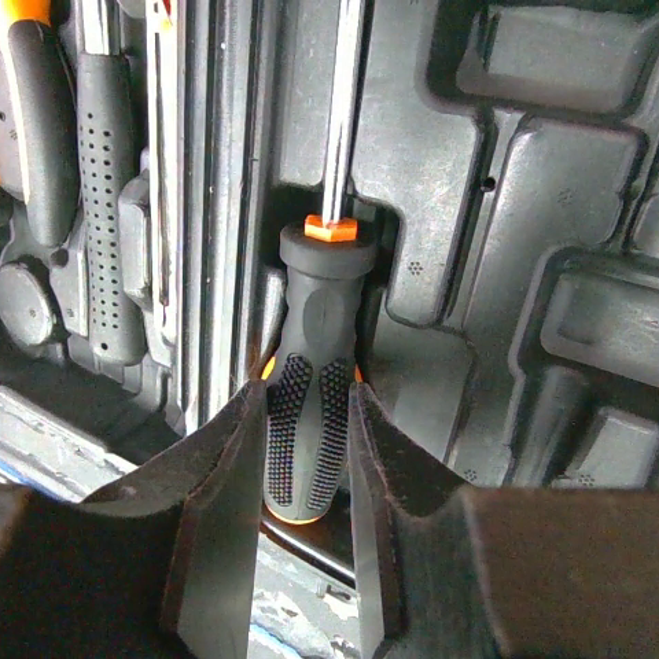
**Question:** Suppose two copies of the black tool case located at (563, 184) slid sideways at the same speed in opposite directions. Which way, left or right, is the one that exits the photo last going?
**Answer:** left

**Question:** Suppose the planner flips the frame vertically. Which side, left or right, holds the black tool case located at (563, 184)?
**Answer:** right

